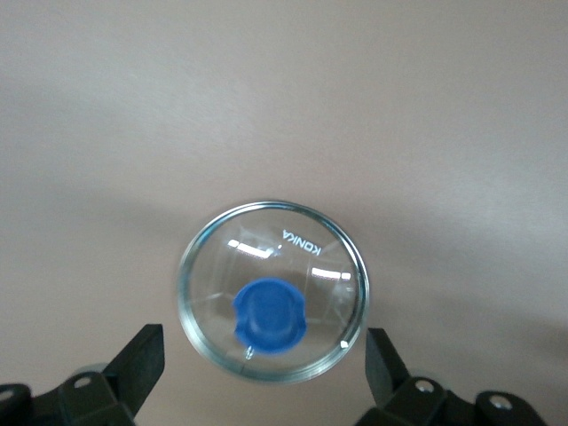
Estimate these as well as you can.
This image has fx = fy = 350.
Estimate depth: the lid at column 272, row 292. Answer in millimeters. 255 millimeters
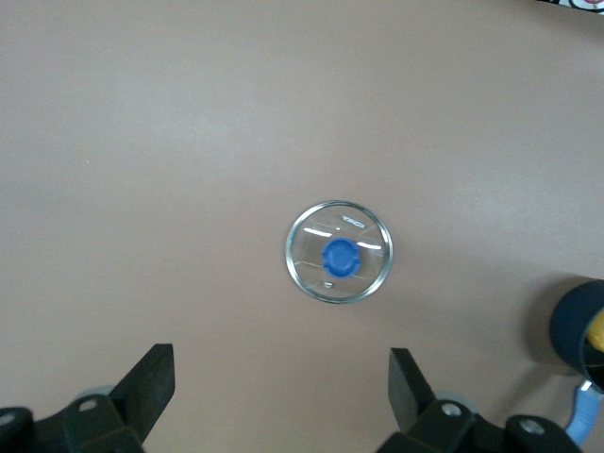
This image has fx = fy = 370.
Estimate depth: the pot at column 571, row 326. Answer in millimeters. 554 millimeters
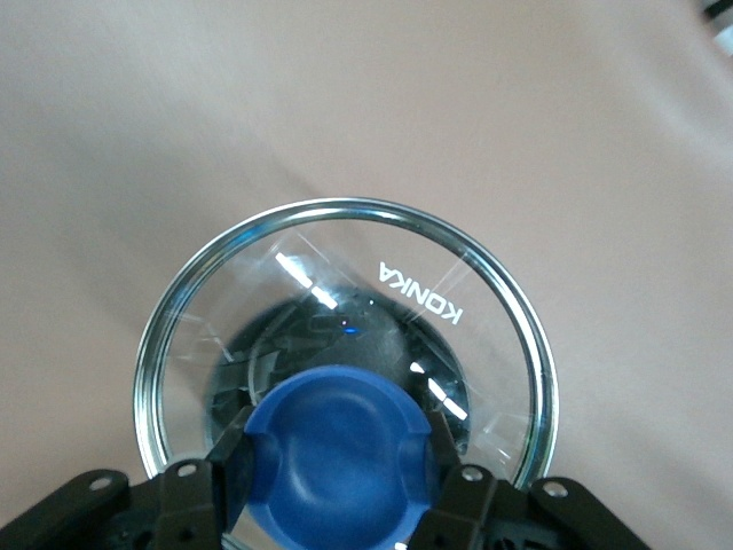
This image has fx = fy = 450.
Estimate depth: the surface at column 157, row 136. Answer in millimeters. 338 millimeters
